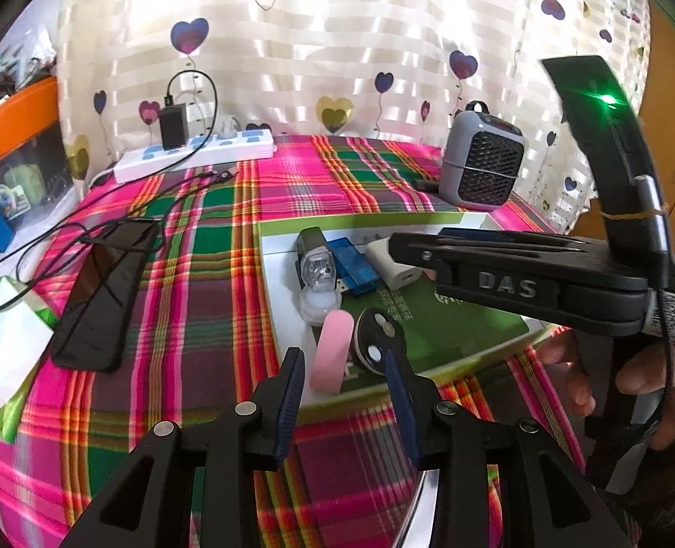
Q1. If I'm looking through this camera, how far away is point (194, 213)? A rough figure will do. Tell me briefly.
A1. The depth at point (194, 213) is 27 cm.

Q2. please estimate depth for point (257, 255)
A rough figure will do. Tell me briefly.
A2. The camera sees point (257, 255) at a depth of 23 cm.

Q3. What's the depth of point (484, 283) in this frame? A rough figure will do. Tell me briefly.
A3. Point (484, 283) appears at a camera distance of 9 cm.

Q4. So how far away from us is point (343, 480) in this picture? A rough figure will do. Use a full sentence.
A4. The estimated depth of point (343, 480) from the camera is 12 cm.

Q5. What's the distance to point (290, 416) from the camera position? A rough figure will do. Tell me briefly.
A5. The depth of point (290, 416) is 8 cm.

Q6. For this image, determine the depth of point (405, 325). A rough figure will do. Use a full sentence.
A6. In this image, the depth of point (405, 325) is roughly 20 cm.

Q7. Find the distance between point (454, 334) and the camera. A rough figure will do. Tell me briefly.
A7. Point (454, 334) sits 20 cm from the camera.

